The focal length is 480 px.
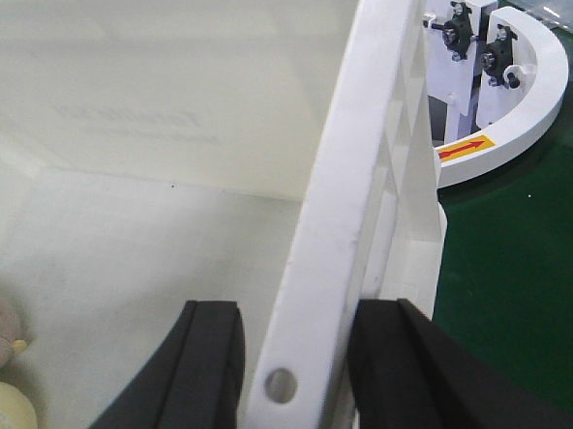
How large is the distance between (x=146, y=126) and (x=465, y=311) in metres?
0.325

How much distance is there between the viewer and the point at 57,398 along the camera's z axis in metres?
0.359

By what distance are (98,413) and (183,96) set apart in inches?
8.93

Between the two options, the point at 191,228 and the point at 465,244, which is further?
the point at 465,244

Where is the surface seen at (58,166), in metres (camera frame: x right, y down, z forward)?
(-0.208, -0.044, 0.445)

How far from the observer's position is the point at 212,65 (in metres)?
0.254

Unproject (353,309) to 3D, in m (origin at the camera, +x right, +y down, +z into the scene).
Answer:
(0.014, 0.021, 0.103)

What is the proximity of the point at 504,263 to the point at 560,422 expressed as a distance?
45.4 centimetres

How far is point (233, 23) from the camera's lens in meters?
0.224

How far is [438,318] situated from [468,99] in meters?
0.543

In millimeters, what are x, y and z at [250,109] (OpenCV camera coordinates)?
(-21, -62, 281)

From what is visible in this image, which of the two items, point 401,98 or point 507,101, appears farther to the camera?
point 507,101

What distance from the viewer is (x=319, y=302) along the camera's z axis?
0.096 meters

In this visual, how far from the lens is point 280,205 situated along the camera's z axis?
37.4cm

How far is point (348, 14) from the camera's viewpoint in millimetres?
196

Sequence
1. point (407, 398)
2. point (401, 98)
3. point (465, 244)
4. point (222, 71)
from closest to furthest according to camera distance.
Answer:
1. point (407, 398)
2. point (401, 98)
3. point (222, 71)
4. point (465, 244)

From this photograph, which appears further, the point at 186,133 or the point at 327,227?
the point at 186,133

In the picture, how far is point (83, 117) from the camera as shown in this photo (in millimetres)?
347

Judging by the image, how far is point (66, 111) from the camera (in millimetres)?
346

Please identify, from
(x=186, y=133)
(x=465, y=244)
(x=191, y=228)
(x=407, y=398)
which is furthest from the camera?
(x=465, y=244)

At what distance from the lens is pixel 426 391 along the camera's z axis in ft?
0.265

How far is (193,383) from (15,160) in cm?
42.1

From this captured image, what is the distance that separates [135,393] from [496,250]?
48.0cm
